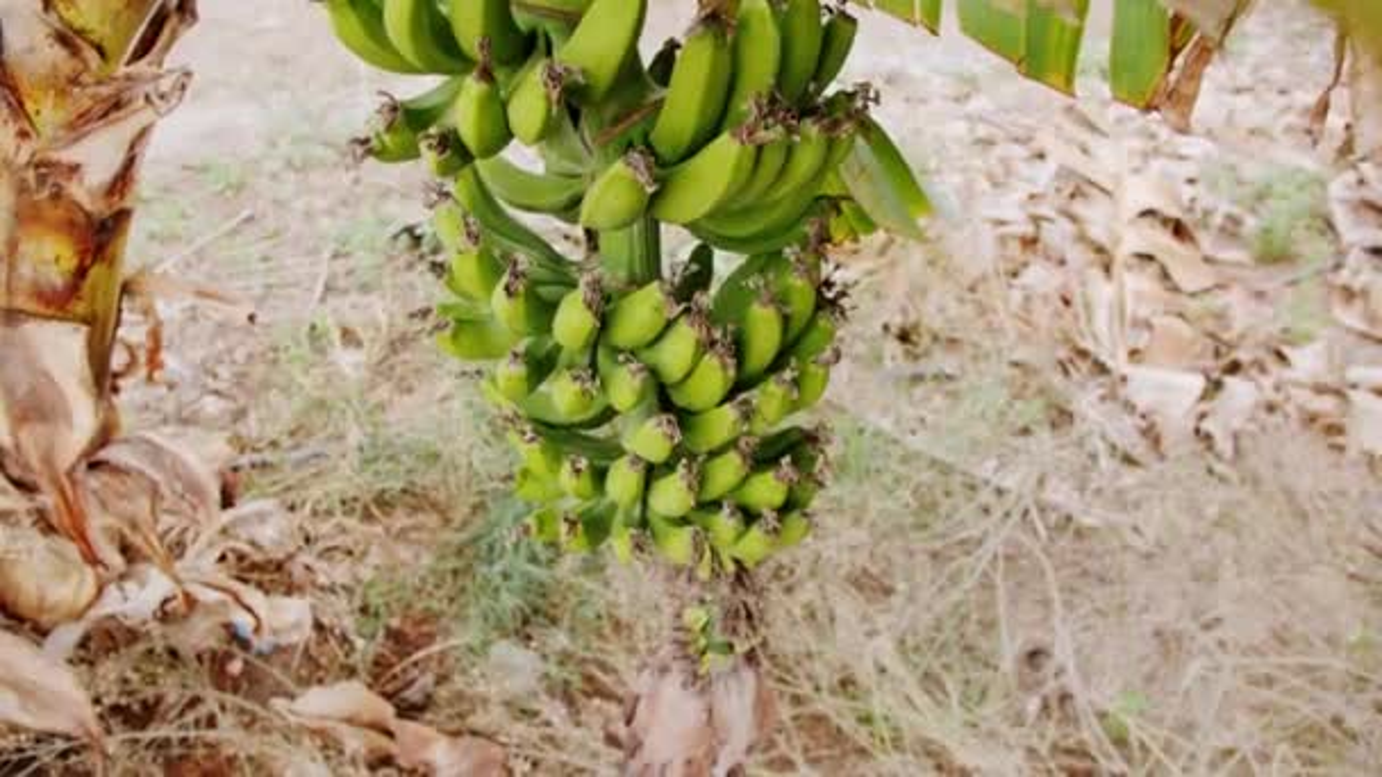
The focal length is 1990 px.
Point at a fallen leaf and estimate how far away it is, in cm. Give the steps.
Pixel: (346, 716)
Edge pixels: (271, 700), (392, 734)
Size in pixels = √((392 - 271)² + (734 - 700)²) = 126 px
Actual size ≈ 18.4 cm
Depth = focal length · actual size / size in pixels = 1990 · 18.4 / 126 = 290.6 cm
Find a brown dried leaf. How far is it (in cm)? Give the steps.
Pixel: (167, 471)
Edge pixels: (114, 441), (219, 498)
Size in pixels = √((219 - 114)² + (498 - 441)²) = 119 px
Actual size ≈ 16.0 cm
Depth = focal length · actual size / size in pixels = 1990 · 16.0 / 119 = 267.6 cm
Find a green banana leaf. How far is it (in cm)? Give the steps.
Pixel: (885, 182)
Edge pixels: (860, 128), (917, 239)
Size in pixels = √((917 - 860)² + (239 - 128)²) = 125 px
Actual size ≈ 14.1 cm
Depth = focal length · actual size / size in pixels = 1990 · 14.1 / 125 = 224.5 cm
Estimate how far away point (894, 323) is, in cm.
394.8
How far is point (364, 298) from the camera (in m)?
3.835
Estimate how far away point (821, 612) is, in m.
3.293
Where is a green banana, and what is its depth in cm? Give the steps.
Pixel: (694, 94)
Edge pixels: (669, 164), (719, 21)
Size in pixels = √((719 - 669)² + (164 - 21)²) = 151 px
Actual size ≈ 15.0 cm
Depth = focal length · actual size / size in pixels = 1990 · 15.0 / 151 = 197.7 cm
